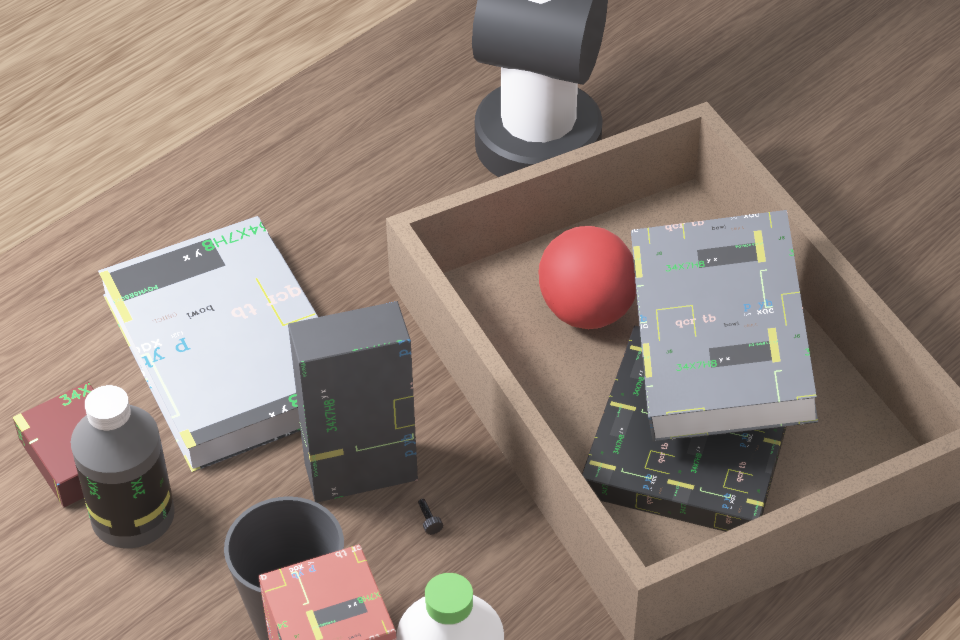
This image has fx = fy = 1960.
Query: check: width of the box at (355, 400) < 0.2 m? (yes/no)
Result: yes
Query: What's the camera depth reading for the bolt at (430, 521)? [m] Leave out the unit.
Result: 1.44
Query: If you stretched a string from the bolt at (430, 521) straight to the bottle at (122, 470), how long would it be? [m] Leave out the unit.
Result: 0.23
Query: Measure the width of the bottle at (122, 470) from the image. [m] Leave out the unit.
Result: 0.06
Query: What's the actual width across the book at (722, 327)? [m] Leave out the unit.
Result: 0.12
